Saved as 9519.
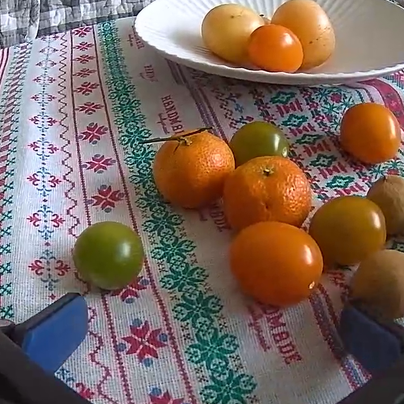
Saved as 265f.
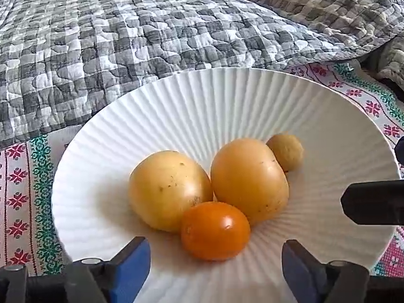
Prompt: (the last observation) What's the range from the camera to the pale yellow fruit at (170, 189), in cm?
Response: 19.2 cm.

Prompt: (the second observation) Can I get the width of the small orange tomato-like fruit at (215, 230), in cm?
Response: 3.7 cm.

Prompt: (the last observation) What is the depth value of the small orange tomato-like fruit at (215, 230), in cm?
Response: 17.6 cm.

